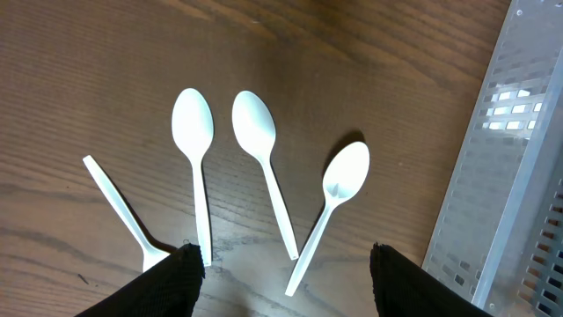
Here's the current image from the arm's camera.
The camera sees the surface at (98, 113) at a depth of 25.7 cm.
The surface at (5, 119) appears at a camera distance of 25.2 cm.
The camera is separated from the surface at (198, 218) by 27.3 cm.
The surface at (314, 250) has a depth from the camera of 28.5 cm.
In the real scene, the surface at (335, 118) and the surface at (314, 250) are separated by 13.2 cm, point to point.
Measured from the camera, the surface at (139, 89) is 25.8 cm away.
Along the camera's viewing axis, the surface at (215, 189) is 27.2 cm out.
